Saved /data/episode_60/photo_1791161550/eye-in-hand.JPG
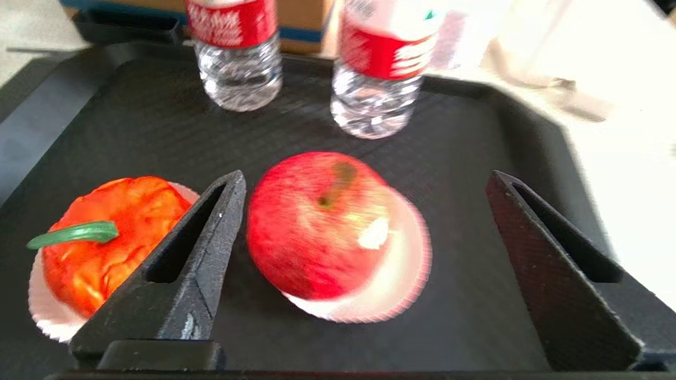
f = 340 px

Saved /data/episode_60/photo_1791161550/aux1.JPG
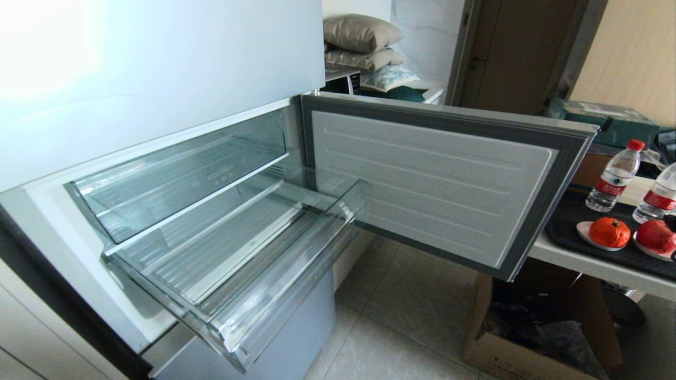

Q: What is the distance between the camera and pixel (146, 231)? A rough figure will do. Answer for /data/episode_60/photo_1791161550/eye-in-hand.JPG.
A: Around 184 mm
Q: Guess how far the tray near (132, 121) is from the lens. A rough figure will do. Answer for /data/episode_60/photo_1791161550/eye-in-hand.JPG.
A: Around 295 mm
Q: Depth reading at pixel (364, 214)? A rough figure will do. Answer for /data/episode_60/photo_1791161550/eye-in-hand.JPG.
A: Around 162 mm
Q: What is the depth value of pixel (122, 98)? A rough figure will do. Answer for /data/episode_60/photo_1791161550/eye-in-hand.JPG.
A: Around 310 mm
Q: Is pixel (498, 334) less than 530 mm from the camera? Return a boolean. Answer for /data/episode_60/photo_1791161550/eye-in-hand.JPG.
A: True
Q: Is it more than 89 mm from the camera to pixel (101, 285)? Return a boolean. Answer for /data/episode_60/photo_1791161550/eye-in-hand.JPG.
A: True
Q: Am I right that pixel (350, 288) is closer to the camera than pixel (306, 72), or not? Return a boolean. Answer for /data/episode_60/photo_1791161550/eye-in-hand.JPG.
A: True
